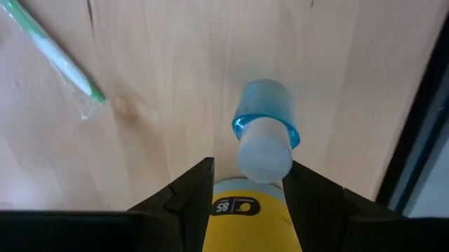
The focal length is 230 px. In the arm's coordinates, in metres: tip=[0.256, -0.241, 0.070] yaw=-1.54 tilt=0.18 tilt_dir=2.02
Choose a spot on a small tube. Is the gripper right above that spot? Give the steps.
Small tube: at (263, 148)
Going straight down, the gripper lands at: (247, 167)
Offset right in the picture ≈ 0.007 m
Offset up in the picture ≈ 0.018 m
Picture right, in the arm's axes = (cos(yaw), sin(yaw)) = (cos(-1.54), sin(-1.54)) = (0.031, -1.000)
Picture up, in the arm's axes = (-sin(yaw), cos(yaw)) = (1.000, 0.031)
Move = offset right * picture right + offset up * picture up = 0.007 * (0.031, -1.000) + 0.018 * (1.000, 0.031) = (0.018, -0.006) m
New position = tip + move = (0.256, -0.241) + (0.018, -0.006) = (0.274, -0.247) m
Distance to move = sqrt(0.018^2 + (-0.006)^2) = 0.019 m
Lined up (within 0.02 m)? 0.019 < 0.02, so yes
